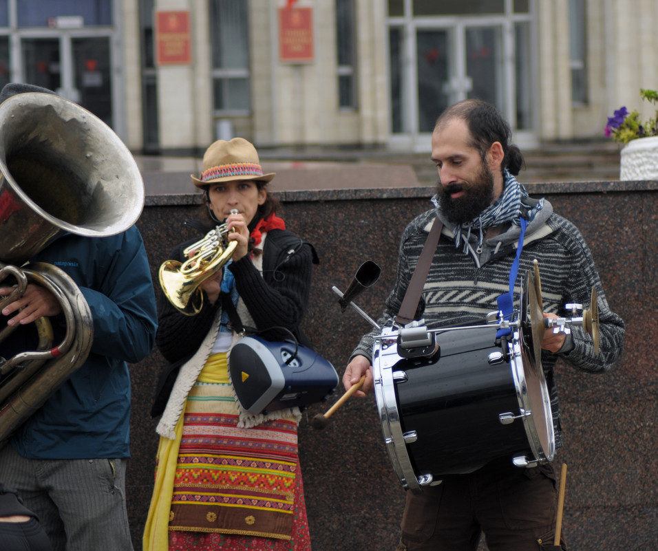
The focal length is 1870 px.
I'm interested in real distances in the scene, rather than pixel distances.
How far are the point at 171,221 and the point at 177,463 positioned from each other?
239 centimetres

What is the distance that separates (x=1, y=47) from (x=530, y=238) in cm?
2773

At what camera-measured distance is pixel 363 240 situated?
9.25m

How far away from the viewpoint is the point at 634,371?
9234 millimetres

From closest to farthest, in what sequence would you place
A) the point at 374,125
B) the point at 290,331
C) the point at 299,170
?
the point at 290,331 < the point at 299,170 < the point at 374,125

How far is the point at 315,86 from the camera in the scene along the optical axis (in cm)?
3097

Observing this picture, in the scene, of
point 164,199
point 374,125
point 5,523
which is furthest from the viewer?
point 374,125

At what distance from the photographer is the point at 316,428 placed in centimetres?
546

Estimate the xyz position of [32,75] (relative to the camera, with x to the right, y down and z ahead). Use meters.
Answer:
(-5.18, -3.50, 32.69)

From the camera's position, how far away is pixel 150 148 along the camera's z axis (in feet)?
104

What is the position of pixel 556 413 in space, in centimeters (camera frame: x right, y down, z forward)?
(76, 46, 623)

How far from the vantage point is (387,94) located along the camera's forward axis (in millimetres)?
31922

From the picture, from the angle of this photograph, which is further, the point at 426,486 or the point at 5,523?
the point at 426,486

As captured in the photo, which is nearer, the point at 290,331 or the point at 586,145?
the point at 290,331

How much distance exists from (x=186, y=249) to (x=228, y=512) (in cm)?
100

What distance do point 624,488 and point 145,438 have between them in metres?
2.35

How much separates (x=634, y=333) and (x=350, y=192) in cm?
157

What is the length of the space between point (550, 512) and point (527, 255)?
2.72 feet

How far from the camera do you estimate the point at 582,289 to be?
610cm

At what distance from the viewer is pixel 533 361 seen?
562 cm

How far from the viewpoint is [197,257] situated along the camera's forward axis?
22.0ft

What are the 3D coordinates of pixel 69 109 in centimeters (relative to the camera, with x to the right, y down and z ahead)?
(-84, -53, 603)

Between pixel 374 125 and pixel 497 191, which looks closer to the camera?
pixel 497 191
